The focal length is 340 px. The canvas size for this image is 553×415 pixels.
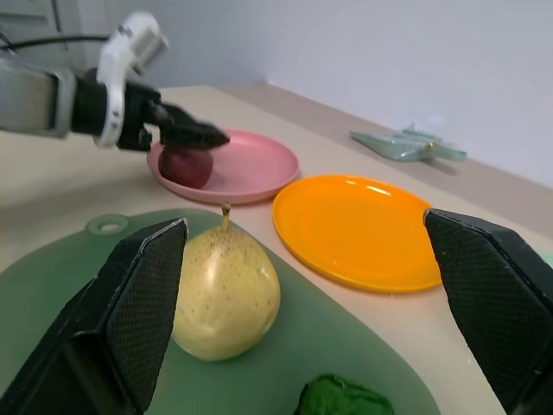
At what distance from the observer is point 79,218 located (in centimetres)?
33.2

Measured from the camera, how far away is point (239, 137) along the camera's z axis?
52.7 cm

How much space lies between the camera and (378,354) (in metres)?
0.241

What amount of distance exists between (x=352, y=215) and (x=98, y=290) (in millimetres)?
355

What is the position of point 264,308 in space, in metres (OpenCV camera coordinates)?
(-0.005, 0.060, 0.202)

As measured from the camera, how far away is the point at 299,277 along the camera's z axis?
11.78 inches

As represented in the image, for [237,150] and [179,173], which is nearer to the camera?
[179,173]

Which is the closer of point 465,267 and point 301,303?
point 465,267

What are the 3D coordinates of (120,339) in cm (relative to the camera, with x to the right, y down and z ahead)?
(-2.7, 2.3, 6.0)

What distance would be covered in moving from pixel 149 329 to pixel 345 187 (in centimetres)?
38.9

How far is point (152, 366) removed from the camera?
7.3 centimetres

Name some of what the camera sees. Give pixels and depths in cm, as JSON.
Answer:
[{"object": "dark red-purple fruit", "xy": [186, 164], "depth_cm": 37.6}]

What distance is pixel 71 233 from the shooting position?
31.4cm

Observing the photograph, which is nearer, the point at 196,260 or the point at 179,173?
the point at 196,260

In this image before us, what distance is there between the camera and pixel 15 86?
24.5 centimetres

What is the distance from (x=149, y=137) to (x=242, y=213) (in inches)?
4.87

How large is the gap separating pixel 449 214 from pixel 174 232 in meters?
0.074

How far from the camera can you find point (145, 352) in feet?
0.228
